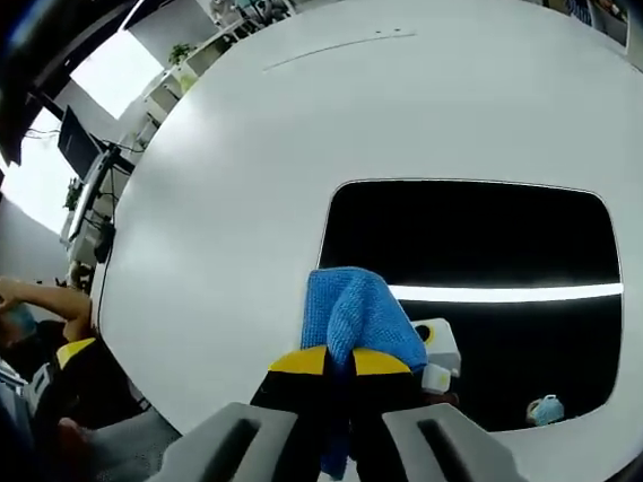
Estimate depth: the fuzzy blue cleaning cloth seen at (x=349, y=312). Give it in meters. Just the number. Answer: 0.107
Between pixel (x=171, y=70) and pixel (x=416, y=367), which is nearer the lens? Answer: pixel (x=416, y=367)
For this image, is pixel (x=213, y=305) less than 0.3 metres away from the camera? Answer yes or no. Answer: Yes.
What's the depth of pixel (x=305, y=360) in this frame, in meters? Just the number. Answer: 0.090
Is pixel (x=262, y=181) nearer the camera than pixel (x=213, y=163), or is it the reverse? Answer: pixel (x=262, y=181)
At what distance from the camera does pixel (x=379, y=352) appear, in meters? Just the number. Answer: 0.095
